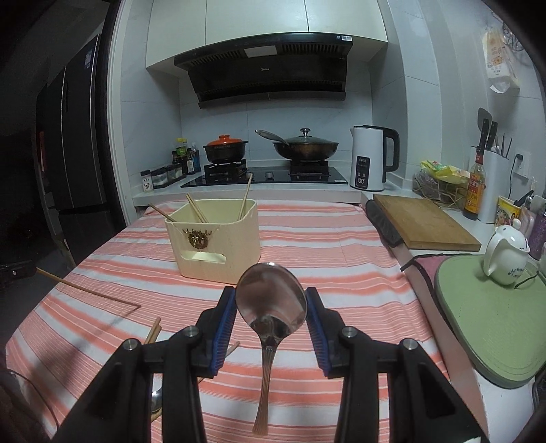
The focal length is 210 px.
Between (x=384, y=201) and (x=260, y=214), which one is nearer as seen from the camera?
(x=384, y=201)

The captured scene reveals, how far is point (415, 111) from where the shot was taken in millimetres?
596

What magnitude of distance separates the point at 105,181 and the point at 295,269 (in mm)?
1001

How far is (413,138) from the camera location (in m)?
0.654

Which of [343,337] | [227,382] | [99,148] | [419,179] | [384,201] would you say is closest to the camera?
[343,337]

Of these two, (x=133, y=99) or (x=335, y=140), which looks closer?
(x=133, y=99)

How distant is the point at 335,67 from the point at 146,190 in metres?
1.188

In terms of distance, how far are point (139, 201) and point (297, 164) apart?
79.5cm

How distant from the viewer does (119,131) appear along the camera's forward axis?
0.709 m

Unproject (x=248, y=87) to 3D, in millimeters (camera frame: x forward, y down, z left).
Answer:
(986, -855, 120)

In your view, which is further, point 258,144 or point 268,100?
point 258,144

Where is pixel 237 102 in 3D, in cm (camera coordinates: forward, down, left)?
(111.2, -83.7, 19.9)

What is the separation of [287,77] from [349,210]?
83.4 cm

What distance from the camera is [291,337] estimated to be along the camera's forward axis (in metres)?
0.273

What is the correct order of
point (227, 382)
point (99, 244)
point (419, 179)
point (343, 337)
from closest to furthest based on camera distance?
point (343, 337) < point (227, 382) < point (419, 179) < point (99, 244)

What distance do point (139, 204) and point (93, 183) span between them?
1.160 feet

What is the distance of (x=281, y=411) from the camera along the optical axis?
174 mm

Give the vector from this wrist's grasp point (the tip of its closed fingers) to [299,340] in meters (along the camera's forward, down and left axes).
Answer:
(0.138, 0.111, -0.041)

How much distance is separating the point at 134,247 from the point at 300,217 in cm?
51.5

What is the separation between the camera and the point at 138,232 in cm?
62.8

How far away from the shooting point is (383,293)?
318mm

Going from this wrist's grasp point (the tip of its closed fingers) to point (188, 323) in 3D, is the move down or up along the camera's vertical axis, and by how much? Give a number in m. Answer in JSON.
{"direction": "down", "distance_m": 0.103}

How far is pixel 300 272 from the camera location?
1.323 feet

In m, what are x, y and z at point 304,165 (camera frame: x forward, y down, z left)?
(0.968, -0.338, -0.168)

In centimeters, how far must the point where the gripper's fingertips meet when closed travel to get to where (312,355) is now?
17.5

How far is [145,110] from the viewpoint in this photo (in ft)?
2.811

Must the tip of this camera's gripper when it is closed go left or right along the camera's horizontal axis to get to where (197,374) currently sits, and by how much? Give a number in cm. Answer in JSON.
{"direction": "left", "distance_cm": 2.8}
